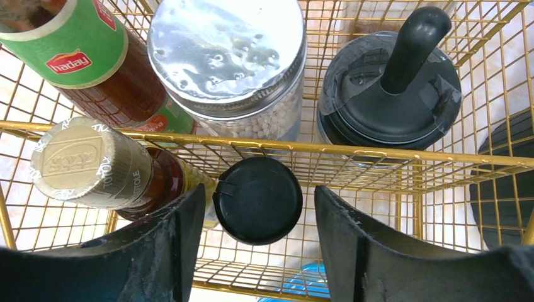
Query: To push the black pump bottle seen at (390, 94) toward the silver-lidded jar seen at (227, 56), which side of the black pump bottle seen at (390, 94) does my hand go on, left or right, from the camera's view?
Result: right
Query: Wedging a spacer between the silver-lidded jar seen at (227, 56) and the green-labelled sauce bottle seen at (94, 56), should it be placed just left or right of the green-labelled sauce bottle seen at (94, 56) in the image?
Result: right
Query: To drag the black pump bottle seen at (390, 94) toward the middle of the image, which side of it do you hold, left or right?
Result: left
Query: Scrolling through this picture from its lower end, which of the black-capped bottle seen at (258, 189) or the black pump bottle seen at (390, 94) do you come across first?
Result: the black-capped bottle
